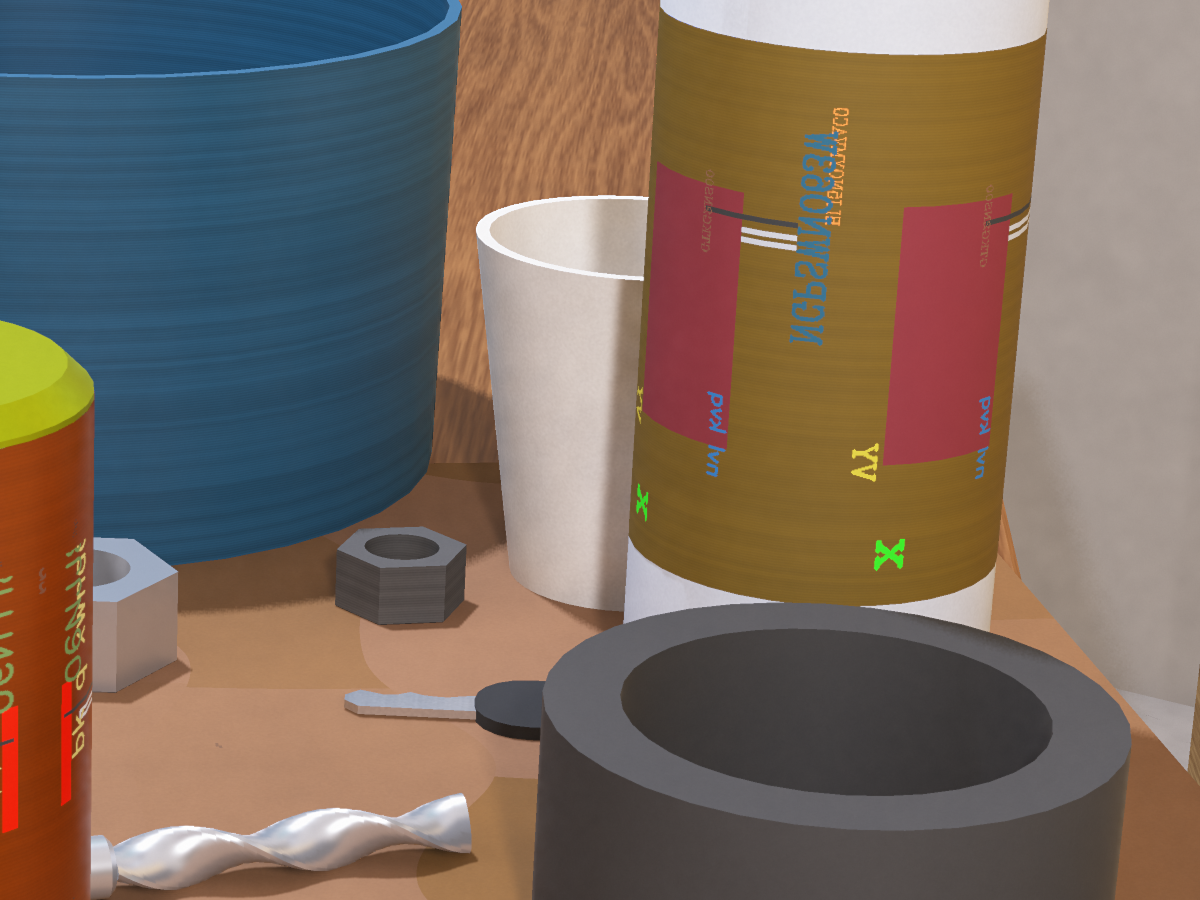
Would you say the surface at x=745, y=831 is behind the nut @ x=400, y=575, depth-wise, from the camera's view? Return a boolean.
Answer: false
Check if the surface at x=66, y=420 is closer to camera than the surface at x=700, y=371. Return a boolean.
Answer: true
The key @ x=487, y=708 vs the surface at x=447, y=191: is the first one nearer the camera? Return a boolean.
Answer: true
The surface at x=84, y=291 is how far from the camera?
Answer: 76.6 centimeters
What distance separates the surface at x=97, y=609 from the camera?
Answer: 71.5 centimeters
I'm checking: the surface at x=276, y=873 further than 36 centimeters from the camera? Return a boolean.
Answer: true
What's the straight distance from the surface at x=66, y=420 over to the key @ x=487, y=708?
Answer: 21.8 centimeters
